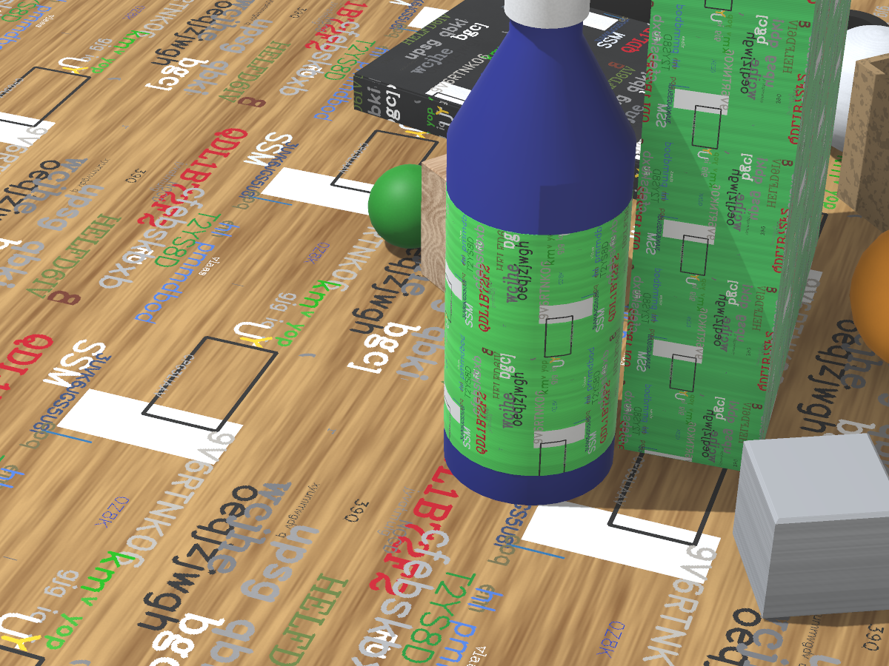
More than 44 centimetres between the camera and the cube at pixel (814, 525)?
Yes
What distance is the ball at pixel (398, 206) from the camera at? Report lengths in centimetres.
90.0
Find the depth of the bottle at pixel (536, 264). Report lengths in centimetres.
70.5
